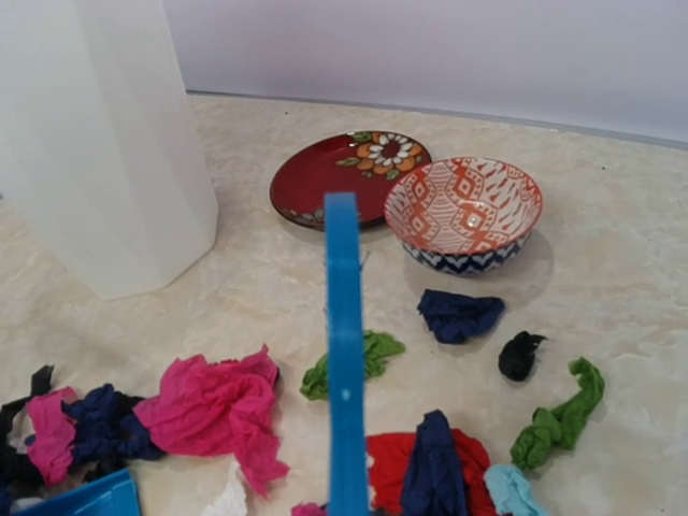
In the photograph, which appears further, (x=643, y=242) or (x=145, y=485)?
(x=643, y=242)

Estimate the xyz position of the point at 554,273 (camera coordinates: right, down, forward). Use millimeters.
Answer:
(166, 12, 406)

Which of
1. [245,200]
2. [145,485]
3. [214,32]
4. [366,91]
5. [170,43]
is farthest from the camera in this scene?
[214,32]

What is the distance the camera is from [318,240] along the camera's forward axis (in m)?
0.494

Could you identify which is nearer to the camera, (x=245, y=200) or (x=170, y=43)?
(x=170, y=43)

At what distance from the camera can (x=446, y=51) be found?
0.590 meters

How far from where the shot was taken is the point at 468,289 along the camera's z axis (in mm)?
413

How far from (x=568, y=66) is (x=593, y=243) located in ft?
0.718

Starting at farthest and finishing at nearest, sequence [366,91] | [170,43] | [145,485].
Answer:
[366,91] > [170,43] > [145,485]

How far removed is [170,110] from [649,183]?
424 millimetres

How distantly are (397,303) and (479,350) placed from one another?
0.077m

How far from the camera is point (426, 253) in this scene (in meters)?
0.378

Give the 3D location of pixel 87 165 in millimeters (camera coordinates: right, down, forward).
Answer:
(-187, -70, 384)

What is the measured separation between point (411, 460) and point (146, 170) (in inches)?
11.50

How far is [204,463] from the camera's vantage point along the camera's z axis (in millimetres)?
348

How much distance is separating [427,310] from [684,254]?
21.4cm

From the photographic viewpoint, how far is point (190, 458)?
35.2cm

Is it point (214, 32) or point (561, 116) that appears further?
point (214, 32)

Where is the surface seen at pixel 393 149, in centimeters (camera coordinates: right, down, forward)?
(5.7, -11.2, 55.6)

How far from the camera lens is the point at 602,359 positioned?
34.2 cm

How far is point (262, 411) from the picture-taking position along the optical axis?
1.136 ft

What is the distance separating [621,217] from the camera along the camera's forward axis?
0.434m

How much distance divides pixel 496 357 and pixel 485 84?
1.167ft
